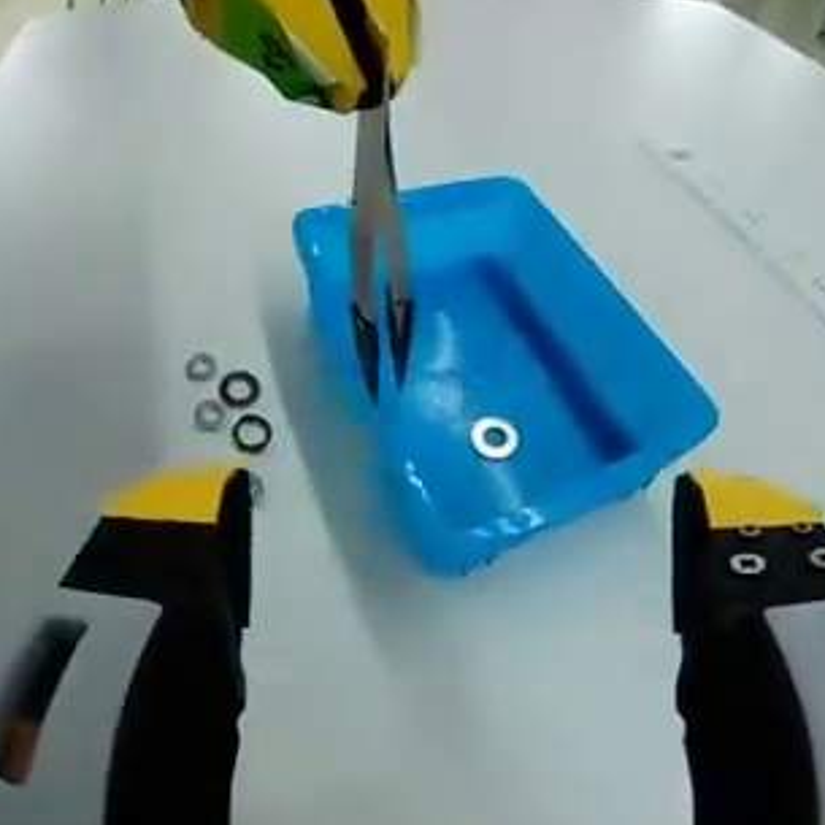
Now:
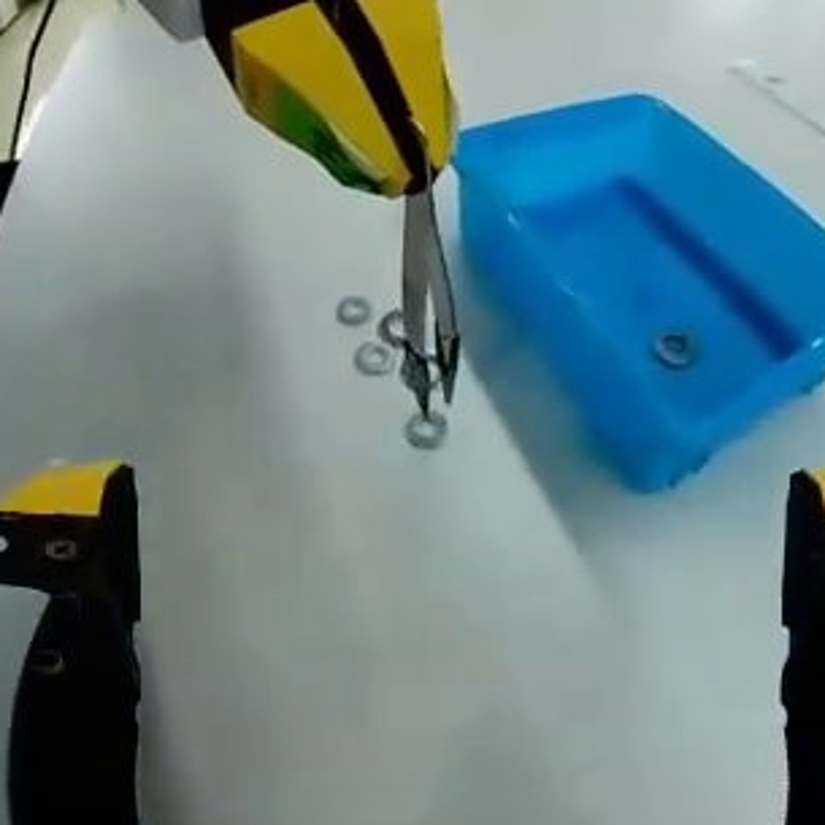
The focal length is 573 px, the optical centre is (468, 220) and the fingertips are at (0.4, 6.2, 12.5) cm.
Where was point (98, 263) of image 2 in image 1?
[3, 278]
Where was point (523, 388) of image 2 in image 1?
[339, 463]
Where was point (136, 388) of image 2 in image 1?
[25, 418]
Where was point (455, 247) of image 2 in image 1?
[302, 317]
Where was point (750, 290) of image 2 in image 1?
[589, 386]
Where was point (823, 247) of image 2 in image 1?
[656, 355]
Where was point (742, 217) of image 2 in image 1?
[587, 315]
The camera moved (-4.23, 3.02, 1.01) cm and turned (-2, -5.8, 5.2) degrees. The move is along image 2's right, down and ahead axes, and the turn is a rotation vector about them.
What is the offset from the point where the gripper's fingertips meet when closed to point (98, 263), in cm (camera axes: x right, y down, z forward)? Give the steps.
Match in image 1: (3, 278)
Lens distortion: too large to triangulate
Depth ≈ 25.6 cm
Right of the camera ≈ -19.5 cm
Down from the camera ≈ 2.3 cm
From the fingertips = (right, down, depth) − fingertips = (-19.5, 2.3, 25.6) − (0.4, 6.2, 12.5) = (-19.9, -3.9, 13.1) cm
Would closing now pinch that exact spot? no
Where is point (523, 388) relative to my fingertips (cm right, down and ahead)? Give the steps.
Match in image 1: (339, 463)
Lens distortion: too large to triangulate
Depth ≈ 21.3 cm
Right of the camera ≈ 2.1 cm
Down from the camera ≈ 6.4 cm
From the fingertips = (right, down, depth) − fingertips = (2.1, 6.4, 21.3) − (0.4, 6.2, 12.5) = (1.7, 0.2, 8.8) cm
Would closing now pinch that exact spot? no
